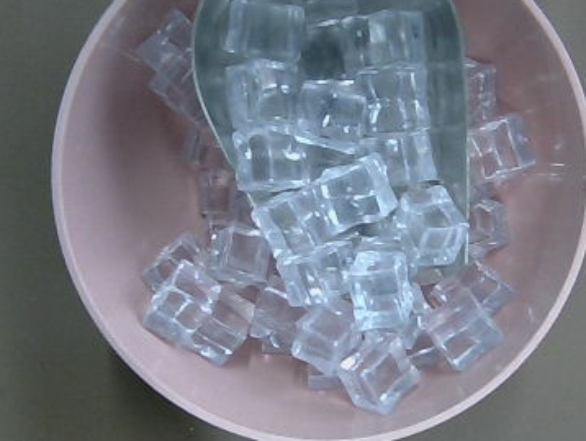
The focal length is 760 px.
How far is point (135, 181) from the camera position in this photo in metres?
0.330

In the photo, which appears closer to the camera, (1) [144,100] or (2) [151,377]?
(2) [151,377]

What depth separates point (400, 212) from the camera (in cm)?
28.7

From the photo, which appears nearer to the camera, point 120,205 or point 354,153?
point 354,153

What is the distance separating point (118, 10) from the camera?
281 mm

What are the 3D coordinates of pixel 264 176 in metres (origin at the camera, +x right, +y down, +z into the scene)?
(-0.011, -0.017, 0.292)

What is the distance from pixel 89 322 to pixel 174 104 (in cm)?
12.2

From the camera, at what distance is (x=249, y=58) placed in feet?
0.951

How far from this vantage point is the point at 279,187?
29.2cm

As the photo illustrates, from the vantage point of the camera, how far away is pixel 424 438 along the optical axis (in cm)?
37.4

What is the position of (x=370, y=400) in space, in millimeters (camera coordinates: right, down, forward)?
(31, 72, 298)

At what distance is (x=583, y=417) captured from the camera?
37.3cm

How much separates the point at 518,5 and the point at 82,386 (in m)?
0.265

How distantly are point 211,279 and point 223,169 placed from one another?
56mm

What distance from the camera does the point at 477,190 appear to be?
330 millimetres

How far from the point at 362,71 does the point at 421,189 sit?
0.050 m

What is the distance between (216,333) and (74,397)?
0.108 meters

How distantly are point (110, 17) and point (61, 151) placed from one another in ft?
0.167

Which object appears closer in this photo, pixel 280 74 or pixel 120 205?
pixel 280 74

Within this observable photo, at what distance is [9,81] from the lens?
379 mm

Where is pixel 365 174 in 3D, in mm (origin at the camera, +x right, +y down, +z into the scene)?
(27, -17, 285)
